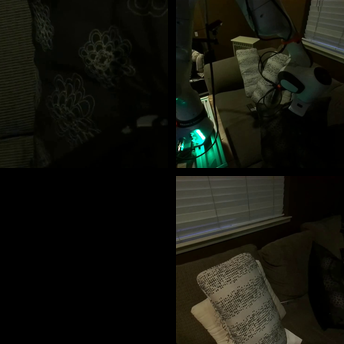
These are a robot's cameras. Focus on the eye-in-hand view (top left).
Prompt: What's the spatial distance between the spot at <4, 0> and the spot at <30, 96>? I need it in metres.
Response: Looks like 0.193 metres.

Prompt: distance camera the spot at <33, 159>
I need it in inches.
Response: 21.2 inches from the camera.

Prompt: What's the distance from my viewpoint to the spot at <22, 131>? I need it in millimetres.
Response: I'd say 543 millimetres.

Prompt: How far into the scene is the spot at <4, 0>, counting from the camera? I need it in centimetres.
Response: Somewhere near 54.8 centimetres.

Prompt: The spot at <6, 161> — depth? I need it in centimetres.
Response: 54.2 centimetres from the camera.

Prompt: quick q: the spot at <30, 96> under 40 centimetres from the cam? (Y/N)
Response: N

